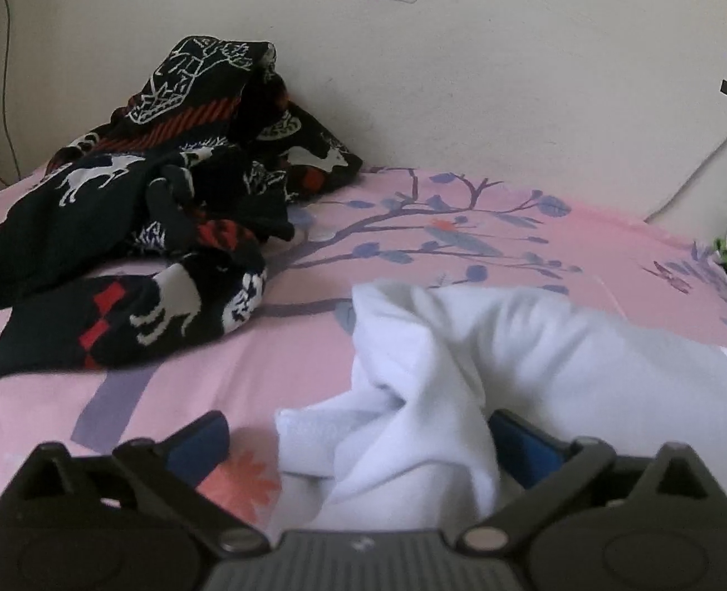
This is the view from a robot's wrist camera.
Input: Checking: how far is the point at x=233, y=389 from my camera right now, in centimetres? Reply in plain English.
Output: The point at x=233, y=389 sits 16.9 centimetres from the camera.
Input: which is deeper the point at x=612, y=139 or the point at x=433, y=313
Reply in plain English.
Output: Of the point at x=612, y=139 and the point at x=433, y=313, the more distant from the viewpoint is the point at x=612, y=139.
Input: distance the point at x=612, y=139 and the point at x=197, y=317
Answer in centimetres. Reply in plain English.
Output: The distance of the point at x=612, y=139 from the point at x=197, y=317 is about 47.2 centimetres.
